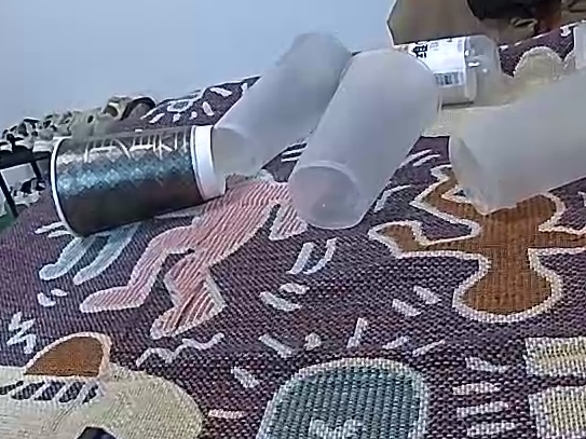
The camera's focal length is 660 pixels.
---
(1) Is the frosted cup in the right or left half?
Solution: Right
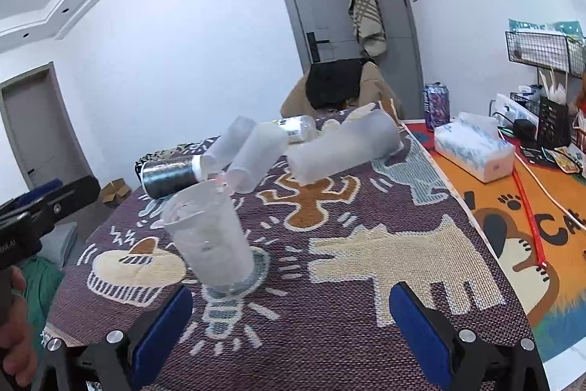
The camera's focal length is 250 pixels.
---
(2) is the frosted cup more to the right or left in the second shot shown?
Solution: Left
